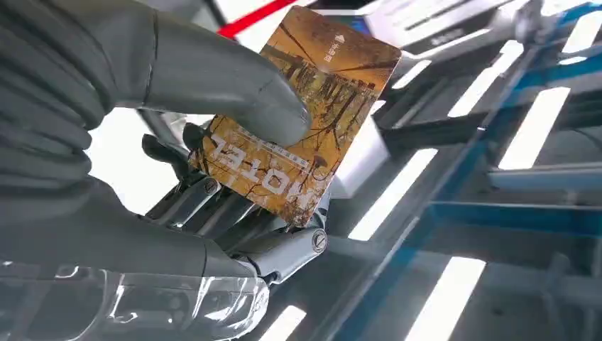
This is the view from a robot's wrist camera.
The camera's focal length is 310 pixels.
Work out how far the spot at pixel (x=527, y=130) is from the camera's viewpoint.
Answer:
Its depth is about 242 cm.
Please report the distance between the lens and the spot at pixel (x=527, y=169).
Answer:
I'd say 214 cm.
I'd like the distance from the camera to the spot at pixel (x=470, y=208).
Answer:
It's about 223 cm away.
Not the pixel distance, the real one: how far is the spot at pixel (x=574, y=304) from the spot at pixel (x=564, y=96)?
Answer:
177 cm
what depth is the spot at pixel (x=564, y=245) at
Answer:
Estimated at 187 cm.
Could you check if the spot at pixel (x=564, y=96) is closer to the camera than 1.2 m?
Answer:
nope
